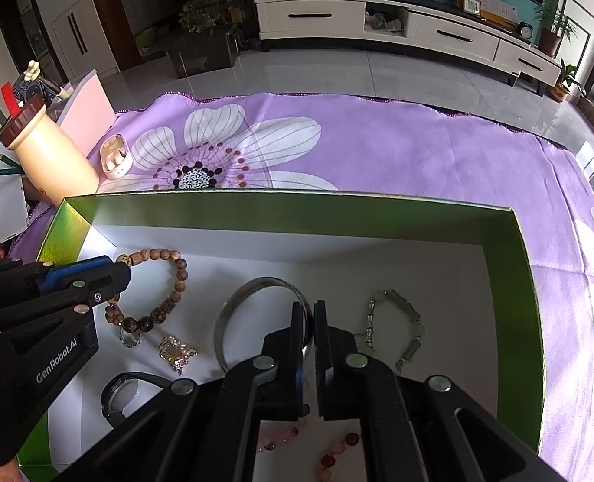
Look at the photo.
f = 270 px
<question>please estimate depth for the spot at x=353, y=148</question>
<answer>Approx. 8.9 inches</answer>
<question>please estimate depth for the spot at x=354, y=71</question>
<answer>Approx. 44.9 inches</answer>
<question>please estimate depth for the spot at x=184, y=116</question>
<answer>Approx. 11.1 inches</answer>
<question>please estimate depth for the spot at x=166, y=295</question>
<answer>Approx. 6.7 inches</answer>
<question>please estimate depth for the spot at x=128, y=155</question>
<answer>Approx. 9.5 inches</answer>
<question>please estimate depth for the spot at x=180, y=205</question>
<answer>Approx. 5.0 inches</answer>
